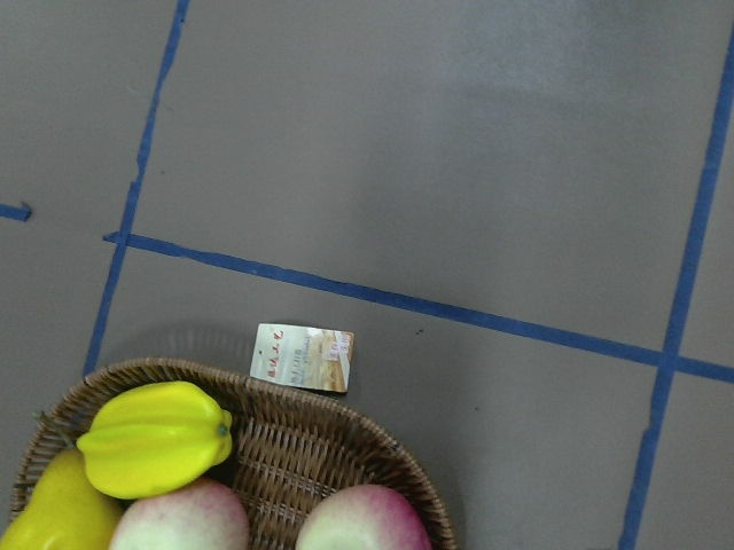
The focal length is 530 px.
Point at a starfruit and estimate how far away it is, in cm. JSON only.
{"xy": [158, 434], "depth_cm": 31.5}
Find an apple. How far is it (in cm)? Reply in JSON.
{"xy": [365, 516], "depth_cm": 29.8}
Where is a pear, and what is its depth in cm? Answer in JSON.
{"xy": [67, 515], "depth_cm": 33.0}
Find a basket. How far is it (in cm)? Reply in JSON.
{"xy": [304, 447], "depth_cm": 36.7}
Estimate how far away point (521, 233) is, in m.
0.360
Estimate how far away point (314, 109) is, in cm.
39.2
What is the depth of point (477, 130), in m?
0.370
